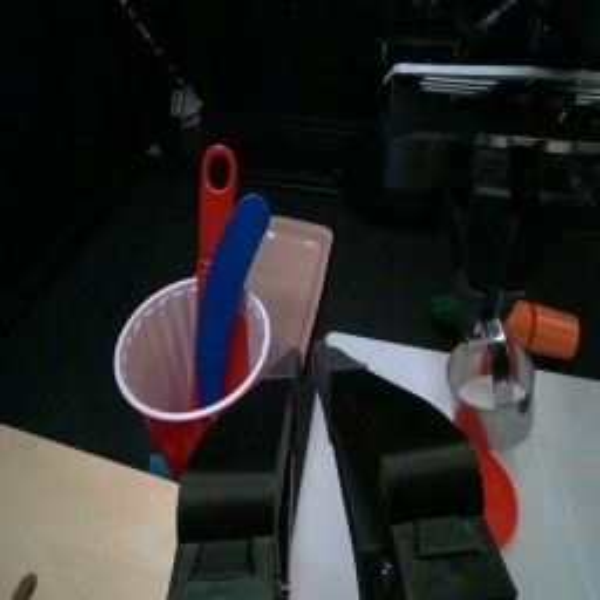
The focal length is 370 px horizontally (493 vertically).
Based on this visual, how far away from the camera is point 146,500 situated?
0.164 meters

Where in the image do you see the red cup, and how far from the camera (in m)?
[169,371], 0.262 m

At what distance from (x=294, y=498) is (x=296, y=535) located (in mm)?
21

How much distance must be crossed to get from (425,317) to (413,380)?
0.228 ft

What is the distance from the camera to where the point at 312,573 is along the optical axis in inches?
9.62

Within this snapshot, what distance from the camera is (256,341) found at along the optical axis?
24.8 cm

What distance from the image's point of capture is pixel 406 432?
0.262 feet

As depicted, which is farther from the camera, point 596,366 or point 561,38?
point 596,366

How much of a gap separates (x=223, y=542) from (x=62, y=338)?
397 mm

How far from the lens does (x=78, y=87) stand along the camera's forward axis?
1.515 ft

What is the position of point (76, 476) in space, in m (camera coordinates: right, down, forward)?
(-0.106, 0.063, 0.171)

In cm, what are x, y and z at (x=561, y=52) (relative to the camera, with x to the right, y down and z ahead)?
(12.9, -9.2, 17.9)

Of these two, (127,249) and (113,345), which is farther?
(127,249)

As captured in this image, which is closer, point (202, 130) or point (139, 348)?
point (139, 348)

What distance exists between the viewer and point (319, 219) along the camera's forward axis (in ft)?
1.636

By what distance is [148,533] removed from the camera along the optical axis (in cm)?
15.5

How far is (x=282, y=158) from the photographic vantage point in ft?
1.928

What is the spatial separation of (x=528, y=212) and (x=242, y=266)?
6.85 inches
